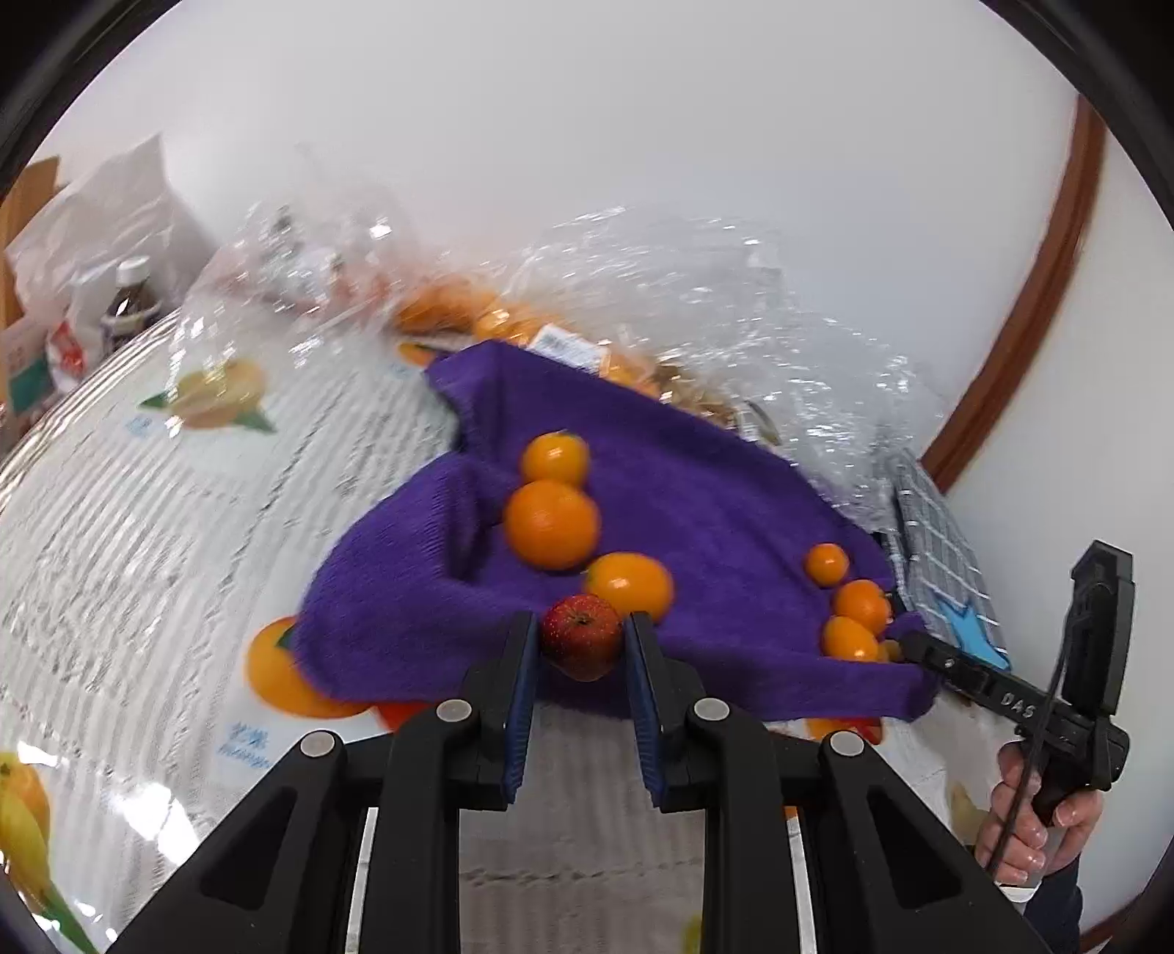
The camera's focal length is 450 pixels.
**How far off is the small red apple at (582, 635) from whoever took this picture? Answer in a sentence.**
The small red apple at (582, 635) has a depth from the camera of 4.4 inches.

**Please determine how far apart the small red apple at (582, 635) and the purple towel at (720, 507) are. Answer in a sentence.**
The distance separating the small red apple at (582, 635) and the purple towel at (720, 507) is roughly 8.7 inches.

**Depth to the purple towel at (720, 507), please. Answer in a sentence.**
Looking through the camera, the purple towel at (720, 507) is about 12.1 inches away.

**2 inches wide hole, the small red apple at (582, 635) pass or not
Return a boolean.**
true

